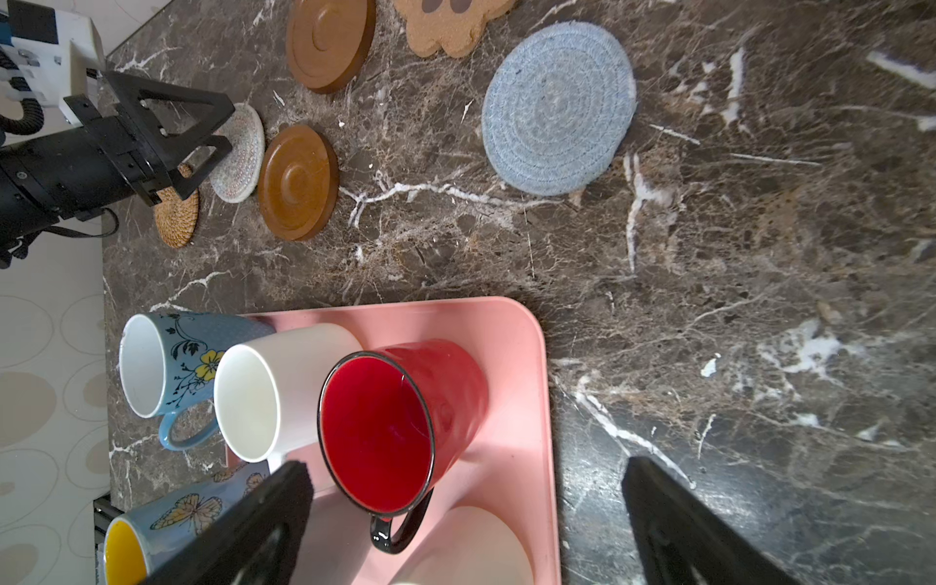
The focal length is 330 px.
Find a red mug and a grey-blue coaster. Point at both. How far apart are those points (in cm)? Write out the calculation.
Red mug: pixel (414, 429), depth ~ 25.7 cm
Grey-blue coaster: pixel (560, 100), depth ~ 22.3 cm
Difference across the image ~ 24.6 cm
Depth difference = 25.7 - 22.3 = 3.4 cm
Total distance = sqrt(difference across the image**2 + depth difference**2) = sqrt(24.6**2 + 3.4**2) = 24.8 cm
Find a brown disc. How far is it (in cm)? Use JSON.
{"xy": [329, 29], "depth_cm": 31.8}
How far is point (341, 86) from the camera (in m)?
0.316
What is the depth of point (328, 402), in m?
0.210
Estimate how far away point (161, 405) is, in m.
0.264
